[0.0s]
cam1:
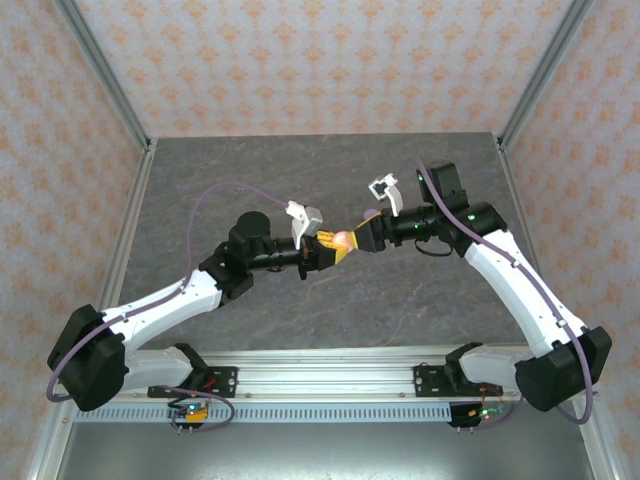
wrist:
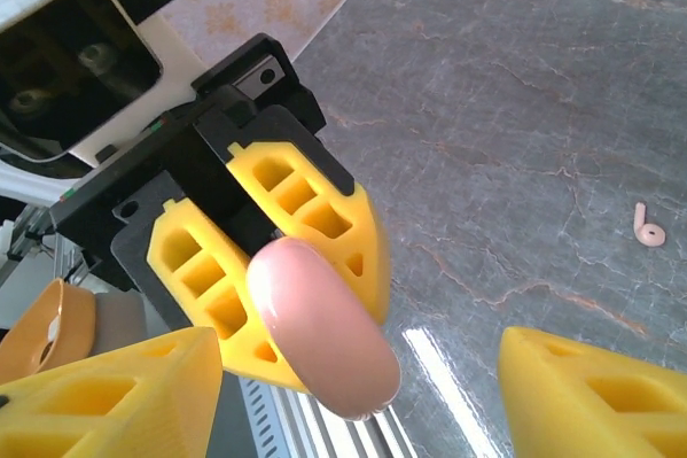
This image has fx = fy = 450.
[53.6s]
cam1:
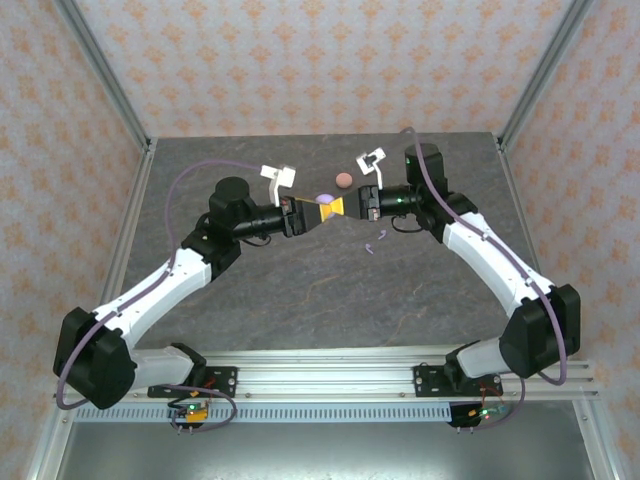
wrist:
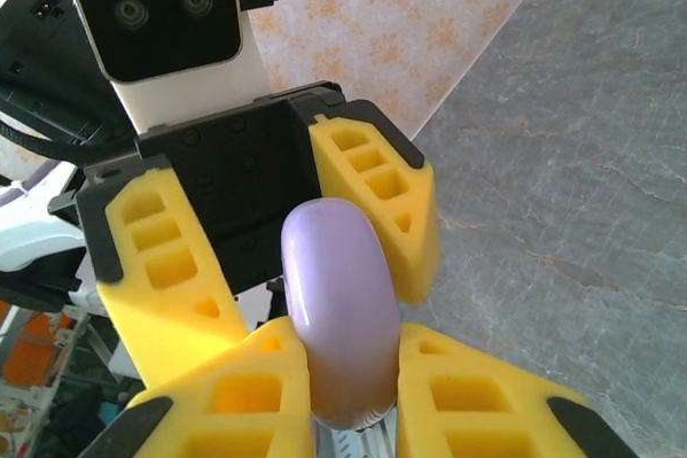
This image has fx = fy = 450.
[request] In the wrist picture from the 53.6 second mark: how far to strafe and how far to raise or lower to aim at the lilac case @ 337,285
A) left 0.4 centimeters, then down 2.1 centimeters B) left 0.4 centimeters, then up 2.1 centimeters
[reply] B) left 0.4 centimeters, then up 2.1 centimeters
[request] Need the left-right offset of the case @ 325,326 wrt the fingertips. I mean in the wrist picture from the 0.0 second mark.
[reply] left 0.8 centimeters
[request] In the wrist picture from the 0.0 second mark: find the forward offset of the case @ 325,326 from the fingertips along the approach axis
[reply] 0.5 centimeters
